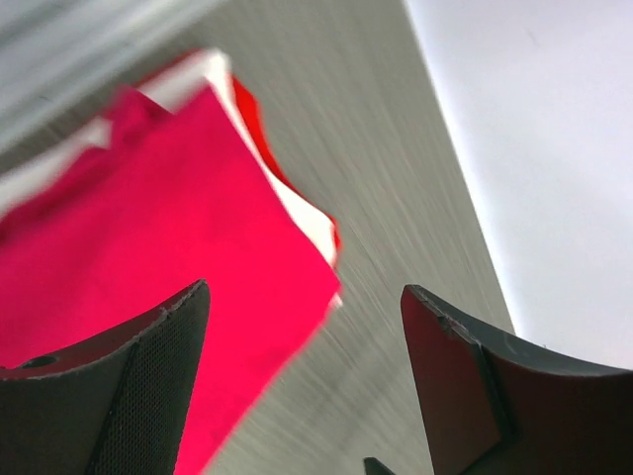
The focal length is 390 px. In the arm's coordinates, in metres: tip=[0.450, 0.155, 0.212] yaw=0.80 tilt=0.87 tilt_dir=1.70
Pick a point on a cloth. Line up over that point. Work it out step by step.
Cloth: at (161, 210)
Going straight down, the gripper lands at: (186, 228)
Offset right in the picture ≈ -0.015 m
Offset up in the picture ≈ 0.014 m
Picture right, in the arm's axes = (cos(yaw), sin(yaw)) = (cos(0.80), sin(0.80)) = (0.697, 0.717)
Picture up, in the arm's axes = (-sin(yaw), cos(yaw)) = (-0.717, 0.697)
Move = offset right * picture right + offset up * picture up = -0.015 * (0.697, 0.717) + 0.014 * (-0.717, 0.697) = (-0.020, -0.001) m
Target = tip + move = (0.450, 0.155) + (-0.020, -0.001) = (0.430, 0.154) m
Length of the move = sqrt((-0.020)^2 + (-0.001)^2) = 0.02002 m
Already lined up (within 0.02 m)? 0.02002 >= 0.02, so no
